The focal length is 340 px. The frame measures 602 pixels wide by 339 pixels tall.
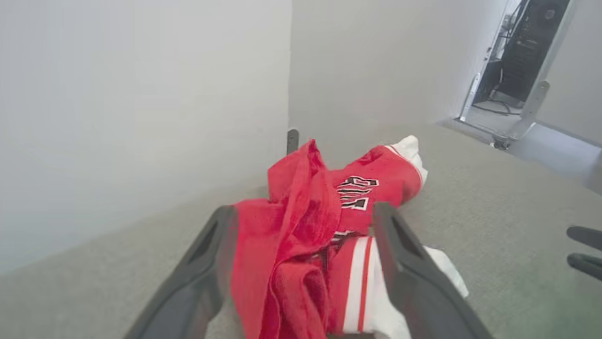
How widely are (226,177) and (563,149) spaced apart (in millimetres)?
1302

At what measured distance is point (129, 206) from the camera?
515 millimetres

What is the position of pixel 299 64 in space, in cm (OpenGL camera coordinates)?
(-0.4, 19.0, -60.0)

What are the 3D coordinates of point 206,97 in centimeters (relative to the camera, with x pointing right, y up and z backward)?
(-14.4, 11.0, -51.4)

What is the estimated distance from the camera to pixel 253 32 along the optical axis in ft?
1.69

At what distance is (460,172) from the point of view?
497 mm

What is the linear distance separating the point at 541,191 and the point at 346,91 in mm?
401

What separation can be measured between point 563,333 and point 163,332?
0.35 meters

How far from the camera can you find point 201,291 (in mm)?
74

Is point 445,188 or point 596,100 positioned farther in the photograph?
point 596,100

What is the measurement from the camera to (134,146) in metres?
0.48

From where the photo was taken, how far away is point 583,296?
0.32 m

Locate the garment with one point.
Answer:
(311,243)

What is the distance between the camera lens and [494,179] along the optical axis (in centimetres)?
48.9

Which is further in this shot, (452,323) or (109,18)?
(109,18)

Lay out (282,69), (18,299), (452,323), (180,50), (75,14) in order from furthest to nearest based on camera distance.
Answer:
(282,69), (180,50), (75,14), (18,299), (452,323)

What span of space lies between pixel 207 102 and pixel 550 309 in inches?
19.22

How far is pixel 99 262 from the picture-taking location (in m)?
0.32
